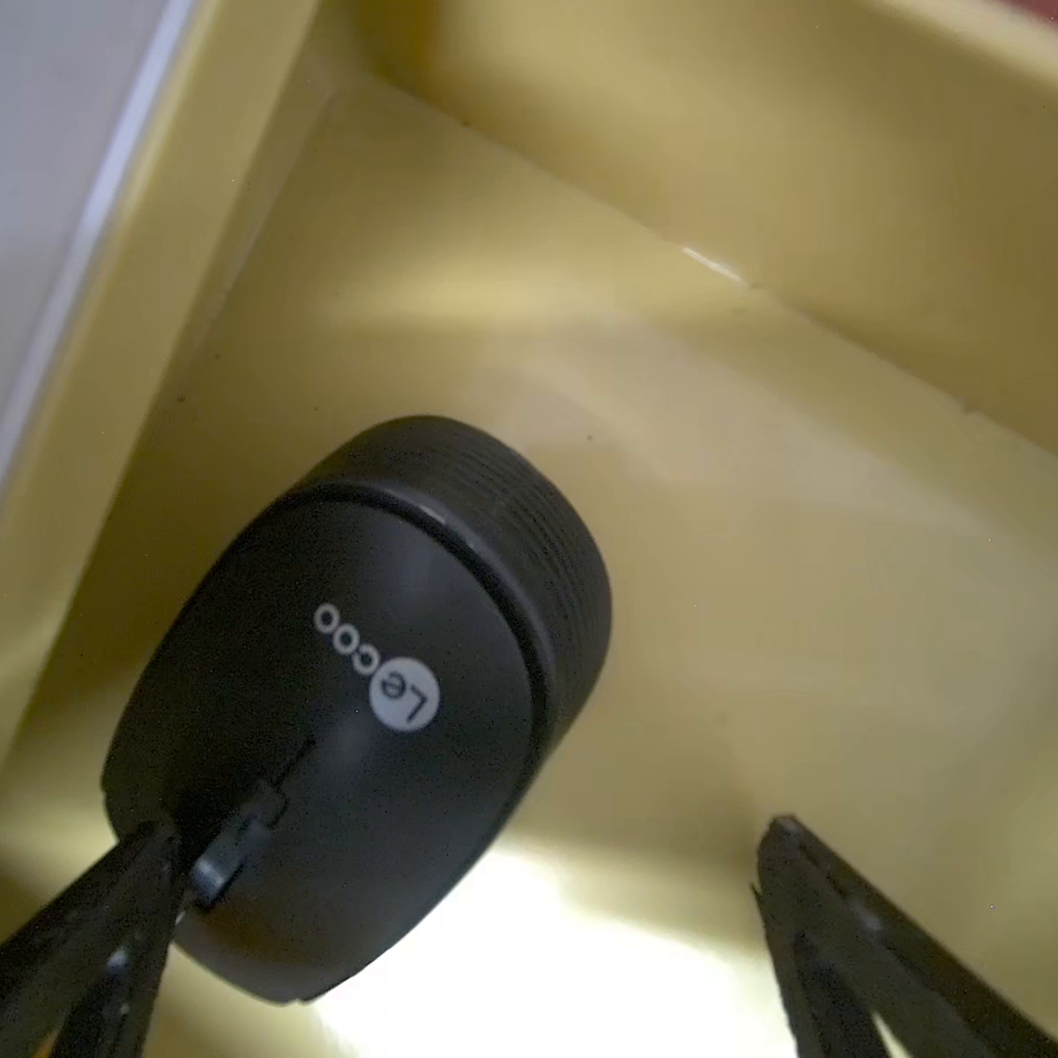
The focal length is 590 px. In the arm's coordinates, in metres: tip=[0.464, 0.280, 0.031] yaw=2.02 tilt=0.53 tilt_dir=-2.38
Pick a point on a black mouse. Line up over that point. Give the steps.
Black mouse: at (361, 733)
Going straight down, the gripper lands at: (477, 858)
Offset right in the image: about -0.016 m
Offset up in the image: about 0.021 m
Image right, in the arm's axes = (cos(yaw), sin(yaw)) = (cos(2.02), sin(2.02)) = (-0.434, 0.901)
Image up, in the arm's axes = (-sin(yaw), cos(yaw)) = (-0.901, -0.434)
Move = offset right * image right + offset up * image up = -0.016 * (-0.434, 0.901) + 0.021 * (-0.901, -0.434) = (-0.012, -0.024) m
Target = tip + move = (0.464, 0.280) + (-0.012, -0.024) = (0.452, 0.256) m
Distance to move = sqrt((-0.012)^2 + (-0.024)^2) = 0.027 m
Lined up before moving (within 0.02 m)? 0.027 >= 0.02, so no
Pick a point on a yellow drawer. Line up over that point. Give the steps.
Yellow drawer: at (939, 641)
Going straight down, the gripper lands at: (477, 858)
Offset right in the image: about 0.076 m
Offset up in the image: about 0.032 m
Image right, in the arm's axes = (cos(yaw), sin(yaw)) = (cos(2.02), sin(2.02)) = (-0.434, 0.901)
Image up, in the arm's axes = (-sin(yaw), cos(yaw)) = (-0.901, -0.434)
Move = offset right * image right + offset up * image up = 0.076 * (-0.434, 0.901) + 0.032 * (-0.901, -0.434) = (-0.062, 0.055) m
Target = tip + move = (0.464, 0.280) + (-0.062, 0.055) = (0.402, 0.335) m
Distance to move = sqrt((-0.062)^2 + 0.055^2) = 0.083 m
Lined up before moving (within 0.02 m)? 0.083 >= 0.02, so no
